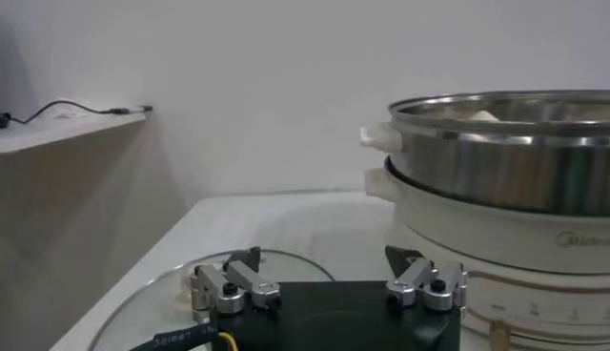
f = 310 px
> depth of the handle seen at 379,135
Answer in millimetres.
348 millimetres.
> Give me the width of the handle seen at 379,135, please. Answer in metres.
0.045 metres.
